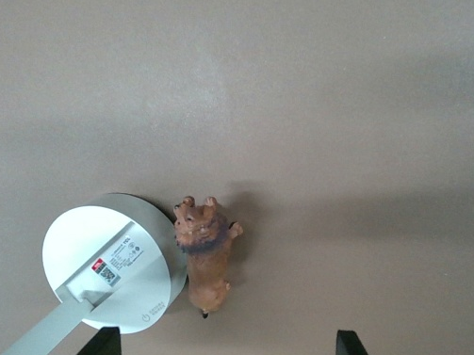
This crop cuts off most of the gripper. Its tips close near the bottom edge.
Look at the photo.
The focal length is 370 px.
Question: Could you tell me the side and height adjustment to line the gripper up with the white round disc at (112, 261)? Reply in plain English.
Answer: Adjust 10.7 cm left and 0.9 cm up.

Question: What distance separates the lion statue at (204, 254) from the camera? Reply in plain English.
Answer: The camera is 23.9 cm from the lion statue at (204, 254).

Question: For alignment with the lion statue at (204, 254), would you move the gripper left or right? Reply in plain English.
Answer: Left, no doubt.

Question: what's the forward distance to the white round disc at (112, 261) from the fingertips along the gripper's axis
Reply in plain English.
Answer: About 14.3 cm along the axis.

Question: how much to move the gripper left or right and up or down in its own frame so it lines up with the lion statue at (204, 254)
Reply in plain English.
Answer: The in-plane displacement from the gripper axis to the lion statue at (204, 254) amounts to 2.0 cm left and 2.8 cm up.

